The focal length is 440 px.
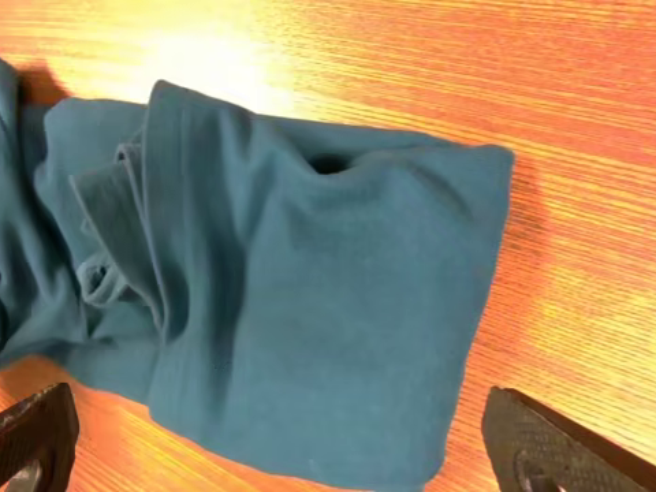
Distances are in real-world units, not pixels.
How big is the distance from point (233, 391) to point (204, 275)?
0.202 feet

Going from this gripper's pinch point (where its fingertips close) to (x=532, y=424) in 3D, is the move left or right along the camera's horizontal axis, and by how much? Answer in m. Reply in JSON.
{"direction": "right", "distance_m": 0.045}

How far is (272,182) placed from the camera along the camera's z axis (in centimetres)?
20.3

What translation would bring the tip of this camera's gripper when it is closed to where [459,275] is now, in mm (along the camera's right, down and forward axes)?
(62, -23, 91)

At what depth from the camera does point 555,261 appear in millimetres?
213

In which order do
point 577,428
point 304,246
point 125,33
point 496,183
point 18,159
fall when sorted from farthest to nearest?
1. point 125,33
2. point 18,159
3. point 304,246
4. point 496,183
5. point 577,428

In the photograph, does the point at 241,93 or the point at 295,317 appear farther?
the point at 241,93

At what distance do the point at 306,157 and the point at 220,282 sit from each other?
0.074 m

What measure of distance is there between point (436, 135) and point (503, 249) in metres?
0.064

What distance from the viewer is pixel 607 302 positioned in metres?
0.207

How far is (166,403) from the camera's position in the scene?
0.233 metres

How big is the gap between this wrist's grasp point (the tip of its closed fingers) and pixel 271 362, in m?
0.123

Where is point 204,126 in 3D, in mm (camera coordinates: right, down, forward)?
(-56, -54, 197)

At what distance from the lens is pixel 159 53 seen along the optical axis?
0.920 ft

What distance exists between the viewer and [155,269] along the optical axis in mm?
204

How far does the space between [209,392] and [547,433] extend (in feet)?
0.581

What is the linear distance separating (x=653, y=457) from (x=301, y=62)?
0.254m

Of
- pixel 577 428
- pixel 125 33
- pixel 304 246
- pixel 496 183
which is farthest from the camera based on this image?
pixel 125 33

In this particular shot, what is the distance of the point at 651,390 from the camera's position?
0.667ft

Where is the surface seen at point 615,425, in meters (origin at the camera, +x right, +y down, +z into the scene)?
(0.127, 0.080, 0.208)

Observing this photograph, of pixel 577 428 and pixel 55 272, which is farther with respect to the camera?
pixel 55 272

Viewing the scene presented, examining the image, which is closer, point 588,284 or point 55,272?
point 588,284

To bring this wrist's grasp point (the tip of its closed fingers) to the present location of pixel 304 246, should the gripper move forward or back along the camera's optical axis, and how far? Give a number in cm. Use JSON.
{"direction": "forward", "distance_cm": 10.8}

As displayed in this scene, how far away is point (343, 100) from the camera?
0.243 metres

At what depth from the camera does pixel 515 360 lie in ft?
0.721

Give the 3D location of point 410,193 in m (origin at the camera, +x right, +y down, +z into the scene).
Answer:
(0.033, -0.021, 0.184)

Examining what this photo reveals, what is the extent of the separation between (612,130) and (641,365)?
0.104 metres
